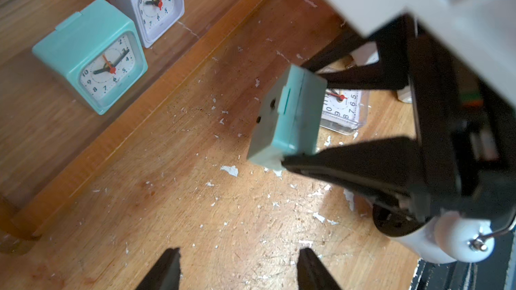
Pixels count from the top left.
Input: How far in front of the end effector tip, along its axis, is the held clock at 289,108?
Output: 8.7 centimeters.
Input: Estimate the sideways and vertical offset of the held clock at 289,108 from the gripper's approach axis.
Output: Right: 3.8 centimeters and up: 2.7 centimeters.
